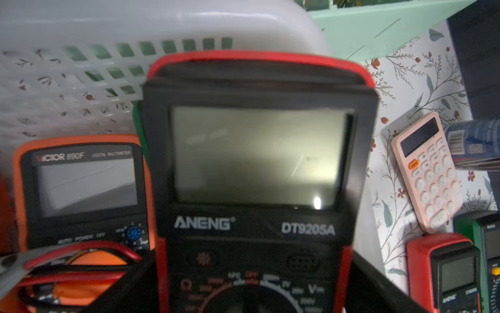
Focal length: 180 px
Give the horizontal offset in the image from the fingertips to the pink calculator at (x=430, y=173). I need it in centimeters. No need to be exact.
24 cm to the right
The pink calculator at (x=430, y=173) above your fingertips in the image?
yes
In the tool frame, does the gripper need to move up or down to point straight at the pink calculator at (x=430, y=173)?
down
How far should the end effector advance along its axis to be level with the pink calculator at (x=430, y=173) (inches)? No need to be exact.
5 in
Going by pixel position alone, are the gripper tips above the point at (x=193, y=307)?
yes
